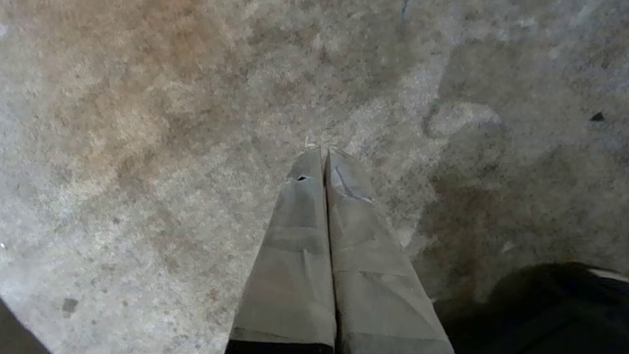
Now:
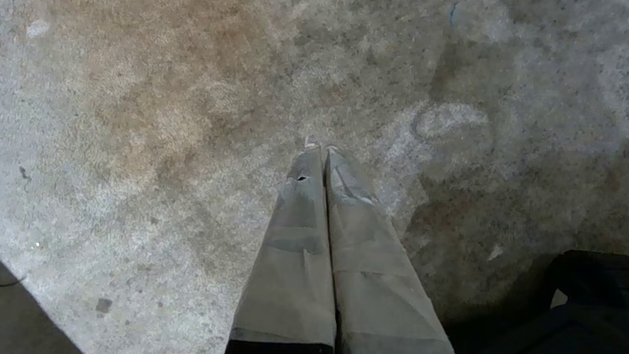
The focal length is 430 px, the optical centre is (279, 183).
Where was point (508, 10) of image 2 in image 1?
[459, 6]
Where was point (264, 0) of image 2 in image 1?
[217, 1]
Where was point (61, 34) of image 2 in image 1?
[19, 37]
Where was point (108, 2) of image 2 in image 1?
[64, 5]
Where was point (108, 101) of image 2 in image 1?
[67, 103]
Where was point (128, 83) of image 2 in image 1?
[86, 85]
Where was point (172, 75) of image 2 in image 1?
[129, 76]
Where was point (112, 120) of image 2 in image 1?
[72, 122]
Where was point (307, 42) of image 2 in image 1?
[261, 41]
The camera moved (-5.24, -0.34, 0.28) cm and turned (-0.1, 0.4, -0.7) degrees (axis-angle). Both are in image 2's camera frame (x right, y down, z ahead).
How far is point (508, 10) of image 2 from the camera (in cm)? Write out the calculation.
Match in image 1: (459, 6)
Lens distortion: small
With the camera's turn undone = (459, 6) rotated by (0.1, -0.4, 0.7) degrees = (458, 8)
Parallax in x = 458 - 508 = -50 px
Pixels from centre = 458 - 279 = 179 px
Depth = (focal length × move right - pixels from centre × move ahead) / parallax = (430 × (-5.24) - 179 × 0.28) / (-50) = (-2253.2 - 50.12) / (-50) = -2303.32 / (-50) = 46.1 cm
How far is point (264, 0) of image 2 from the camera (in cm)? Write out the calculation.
Match in image 1: (217, 1)
Lens distortion: small
With the camera's turn undone = (217, 1) rotated by (0.1, -0.4, 0.7) degrees = (216, -1)
Parallax in x = 216 - 264 = -48 px
Pixels from centre = 216 - 279 = -63 px
Depth = (focal length × move right - pixels from centre × move ahead) / parallax = (430 × (-5.24) - (-63) × 0.28) / (-48) = (-2253.2 - (-17.64)) / (-48) = -2235.56 / (-48) = 46.6 cm
